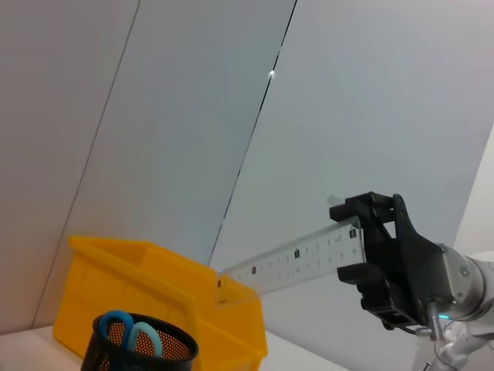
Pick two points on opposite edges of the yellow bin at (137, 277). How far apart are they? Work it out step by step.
Actual span ≈ 22.8 cm
Edges: (64, 293), (261, 317)
Span in the image = √((261 - 64)² + (317 - 293)²) = 198 px
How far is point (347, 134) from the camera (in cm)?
87.0
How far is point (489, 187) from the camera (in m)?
2.37
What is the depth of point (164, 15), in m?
0.60
